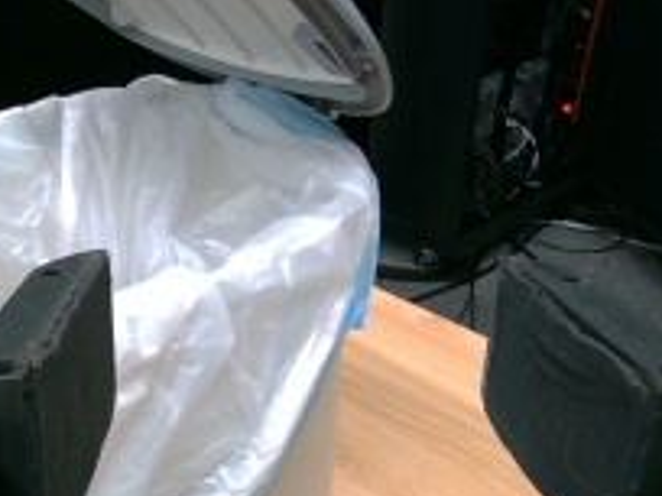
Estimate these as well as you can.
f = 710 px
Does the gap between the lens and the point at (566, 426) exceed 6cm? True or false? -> true
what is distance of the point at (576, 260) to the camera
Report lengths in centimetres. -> 194.0cm
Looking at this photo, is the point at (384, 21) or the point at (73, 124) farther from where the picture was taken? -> the point at (384, 21)
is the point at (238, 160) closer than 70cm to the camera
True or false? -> true
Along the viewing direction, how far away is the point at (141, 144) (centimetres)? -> 32.8cm
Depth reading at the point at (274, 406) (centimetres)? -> 21.8cm
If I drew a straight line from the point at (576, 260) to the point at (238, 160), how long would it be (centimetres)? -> 177.5cm
